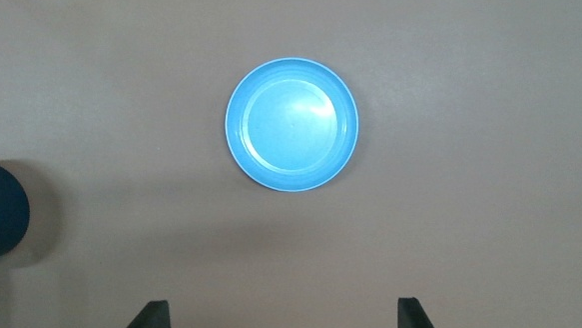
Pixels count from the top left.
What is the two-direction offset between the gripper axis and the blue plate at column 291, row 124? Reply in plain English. Aligning the claw with the blue plate at column 291, row 124 in the tool frame takes 0.5 in left and 2.8 in up.
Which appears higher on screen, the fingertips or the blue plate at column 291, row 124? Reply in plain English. The blue plate at column 291, row 124 is higher in the picture.
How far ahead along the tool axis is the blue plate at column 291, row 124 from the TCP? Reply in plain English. The axial distance from the jaws to the blue plate at column 291, row 124 is 17.1 in.
